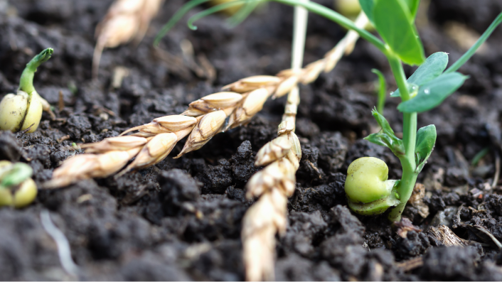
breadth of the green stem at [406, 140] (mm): 2
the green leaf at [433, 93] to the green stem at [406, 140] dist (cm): 1
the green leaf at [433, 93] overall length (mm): 11
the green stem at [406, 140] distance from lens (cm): 8
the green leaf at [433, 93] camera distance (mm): 68
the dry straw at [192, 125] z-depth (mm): 84
